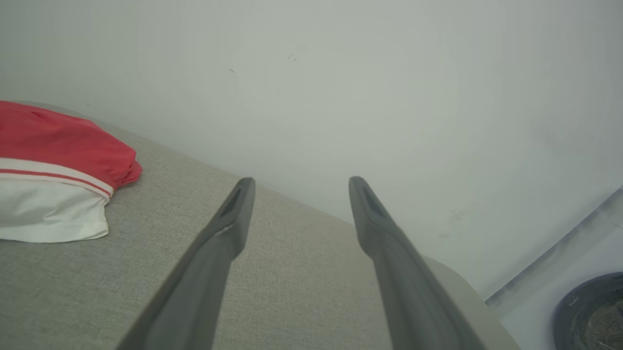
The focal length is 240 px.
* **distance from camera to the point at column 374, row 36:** 54.7 cm
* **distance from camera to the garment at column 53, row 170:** 21.4 cm
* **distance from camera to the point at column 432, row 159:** 70.2 cm
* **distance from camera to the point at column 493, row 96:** 64.4 cm
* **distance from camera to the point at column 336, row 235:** 47.2 cm
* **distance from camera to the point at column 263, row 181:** 65.9 cm
